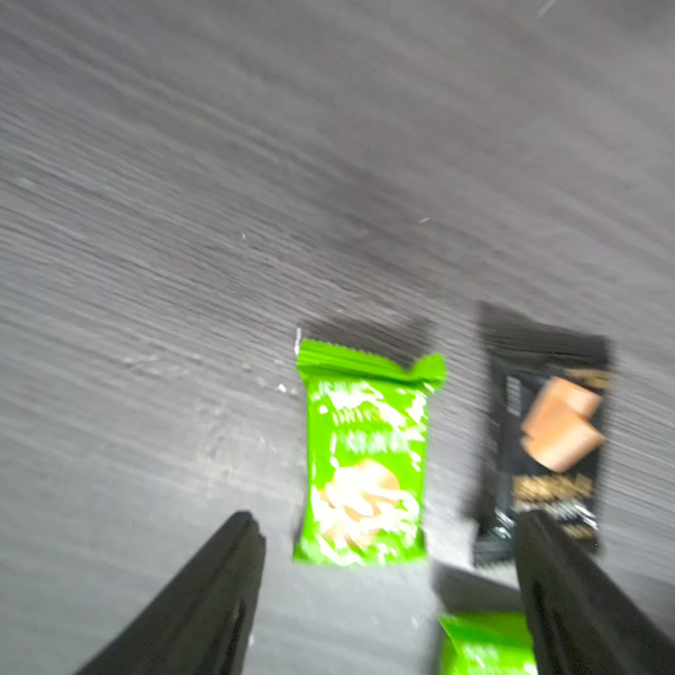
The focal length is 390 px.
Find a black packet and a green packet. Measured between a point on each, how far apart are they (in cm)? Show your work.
Black packet: pixel (538, 353), depth: about 15.0 cm
Green packet: pixel (365, 399), depth: about 13.7 cm
Offset in the image plane: about 6.8 cm
Depth offset = 15.0 - 13.7 = 1.3 cm
Straight-line distance = sqrt(offset in the image plane^2 + depth offset^2) = sqrt(6.8^2 + 1.3^2) = 6.9 cm
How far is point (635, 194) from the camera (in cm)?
15.2
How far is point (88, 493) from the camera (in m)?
0.14
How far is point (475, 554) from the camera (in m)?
0.16
